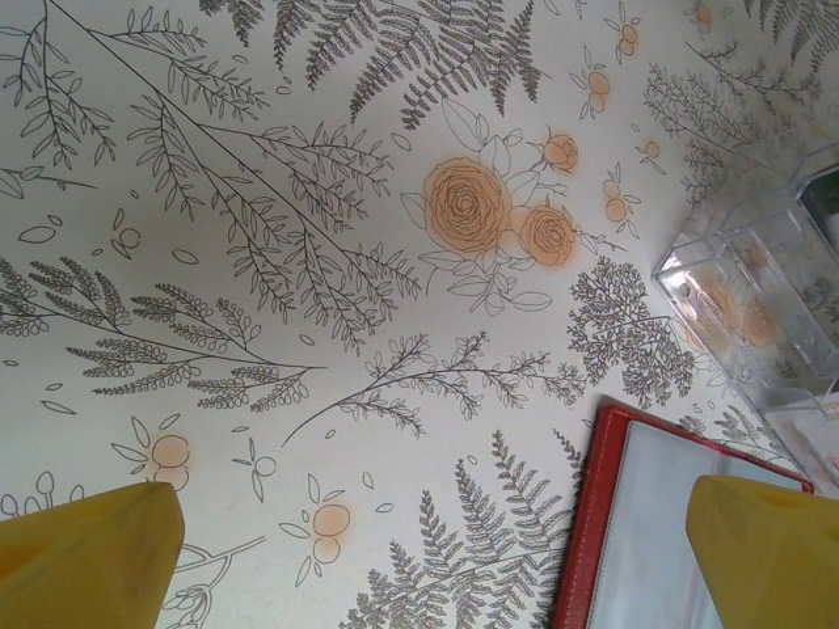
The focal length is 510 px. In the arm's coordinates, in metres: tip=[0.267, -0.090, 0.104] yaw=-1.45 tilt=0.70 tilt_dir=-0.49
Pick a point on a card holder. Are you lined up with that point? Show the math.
Card holder: pixel (656, 526)
Going straight down, the gripper lands at: (317, 442)
Offset right in the image ~ 0.156 m
Offset up in the image ~ -0.049 m
Image right, in the arm's axes = (cos(yaw), sin(yaw)) = (cos(-1.45), sin(-1.45)) = (0.121, -0.993)
Image up, in the arm's axes = (-sin(yaw), cos(yaw)) = (0.993, 0.121)
Move = offset right * image right + offset up * image up = 0.156 * (0.121, -0.993) + (-0.049) * (0.993, 0.121) = (-0.030, -0.161) m
Goal = tip + move = (0.267, -0.090) + (-0.030, -0.161) = (0.237, -0.251) m
Distance to move = sqrt((-0.030)**2 + (-0.161)**2) = 0.164 m
Lined up (within 0.02 m)? 0.164 >= 0.02, so no
